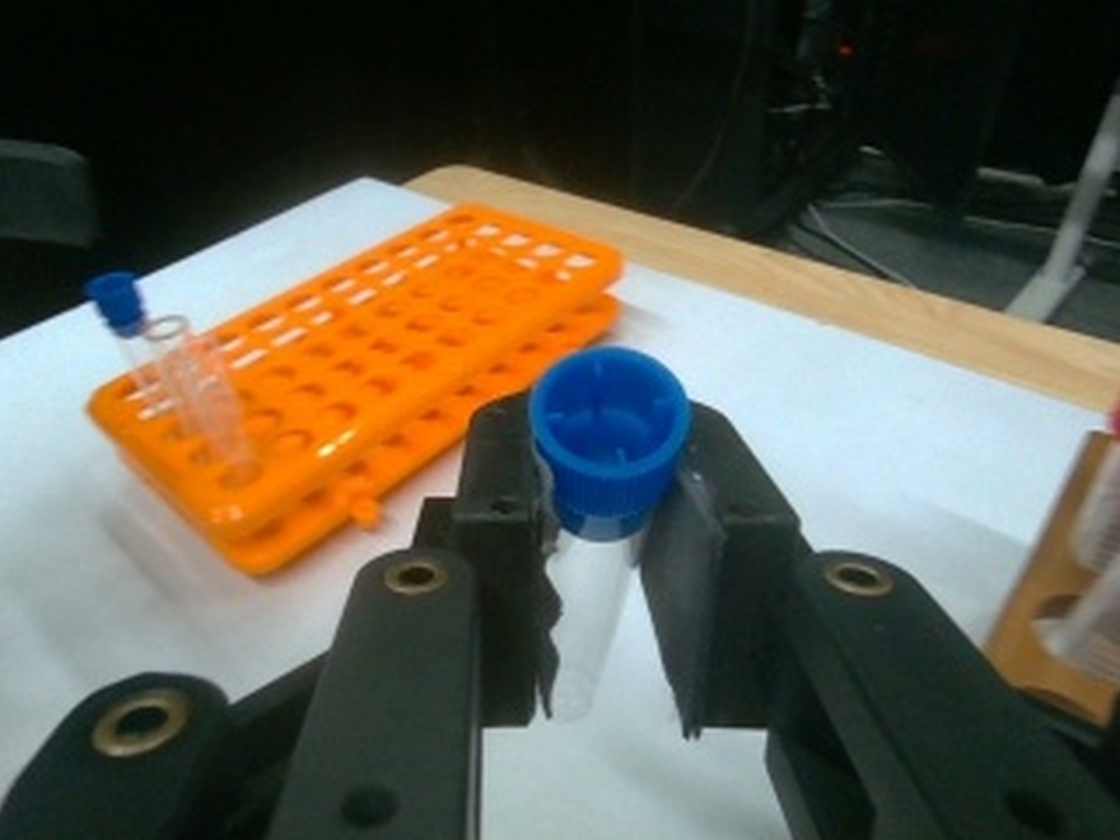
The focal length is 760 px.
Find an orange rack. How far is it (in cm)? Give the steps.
Position in the image: (421, 330)
Edges: (163, 494), (617, 260)
Size in the image = √((617 - 163)² + (494 - 260)²) = 511 px
Physical size ≈ 23.6 cm
Depth = focal length · physical size / size in the image = 760 · 23.6 / 511 = 35.1 cm
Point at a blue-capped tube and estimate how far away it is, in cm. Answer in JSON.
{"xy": [607, 400], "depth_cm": 8.0}
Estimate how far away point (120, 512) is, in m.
0.344
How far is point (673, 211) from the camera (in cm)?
160.2
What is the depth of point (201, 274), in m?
0.523
